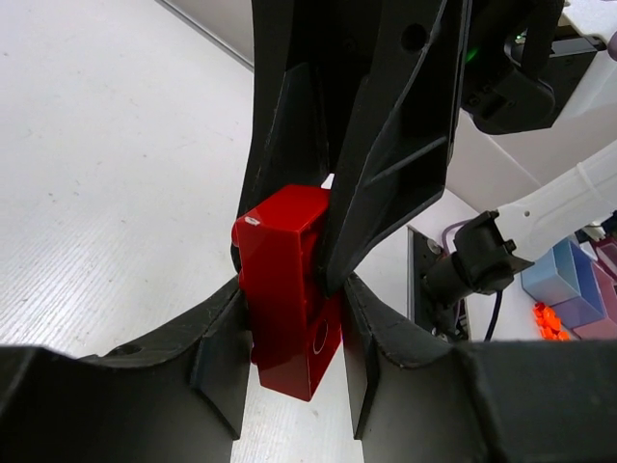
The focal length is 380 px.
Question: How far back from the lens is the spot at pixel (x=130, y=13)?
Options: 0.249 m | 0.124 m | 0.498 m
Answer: 0.498 m

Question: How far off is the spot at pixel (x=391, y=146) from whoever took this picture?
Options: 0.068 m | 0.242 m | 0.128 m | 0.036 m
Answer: 0.128 m

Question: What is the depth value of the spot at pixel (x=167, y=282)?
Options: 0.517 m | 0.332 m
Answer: 0.332 m

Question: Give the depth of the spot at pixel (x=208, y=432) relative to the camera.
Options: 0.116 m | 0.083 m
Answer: 0.083 m

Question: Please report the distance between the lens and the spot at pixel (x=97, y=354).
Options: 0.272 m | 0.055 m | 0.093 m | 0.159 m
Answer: 0.272 m

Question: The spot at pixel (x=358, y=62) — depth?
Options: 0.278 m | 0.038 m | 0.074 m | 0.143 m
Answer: 0.143 m

